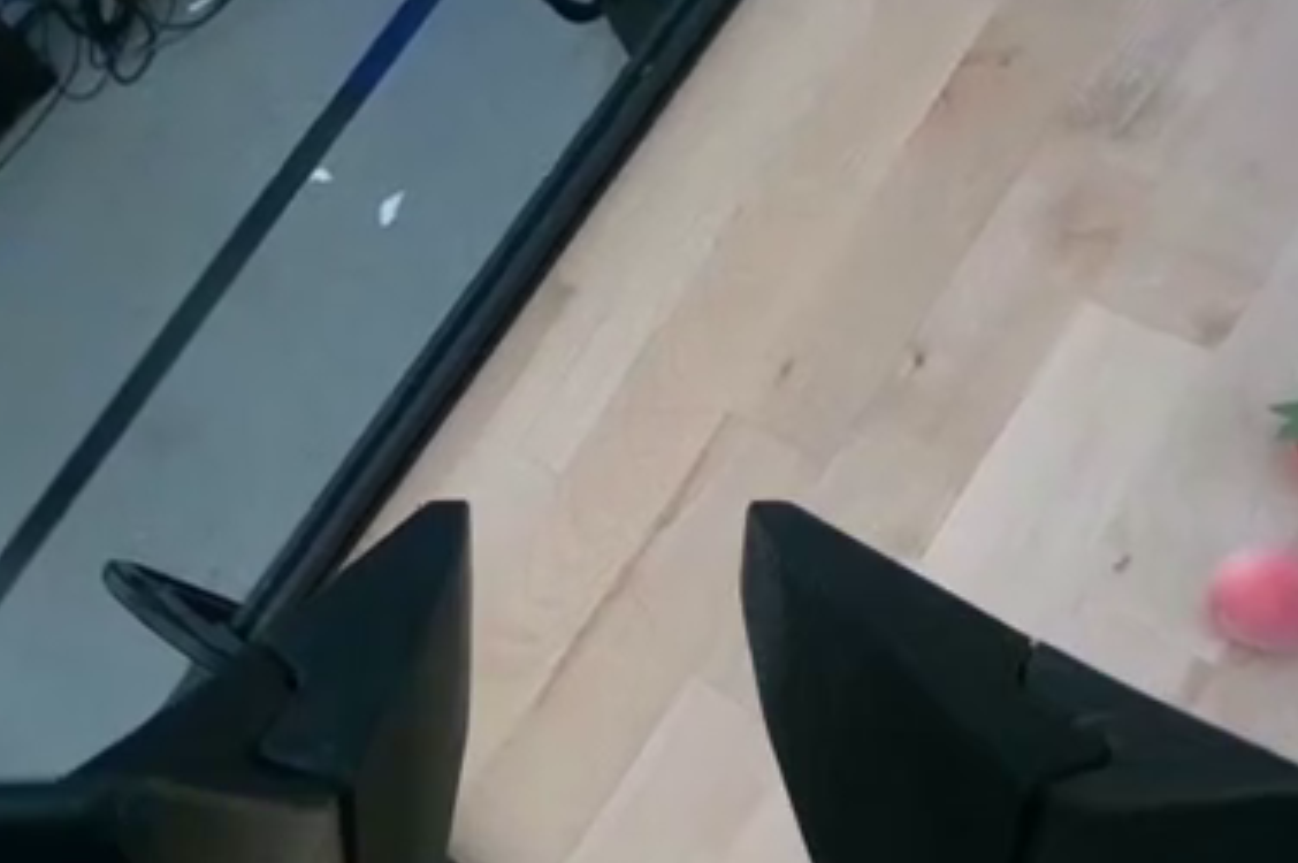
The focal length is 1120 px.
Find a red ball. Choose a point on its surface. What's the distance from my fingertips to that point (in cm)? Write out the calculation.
Where the fingertips would meet: pixel (617, 562), depth ≈ 11.0 cm
Red ball: pixel (1268, 598), depth ≈ 33.1 cm
Forward = object depth - fingertip depth = 33.1 - 11.0 = 22.1 cm
Right of the fingertips ≈ 21.5 cm
Down from the fingertips ≈ 5.0 cm
Straight-line distance = √(forward² + right² + down²) = √(22.1² + 21.5² + 5.0²) = 31.2 cm
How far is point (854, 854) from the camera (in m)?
0.08
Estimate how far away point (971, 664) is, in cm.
7.1
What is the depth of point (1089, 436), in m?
0.39
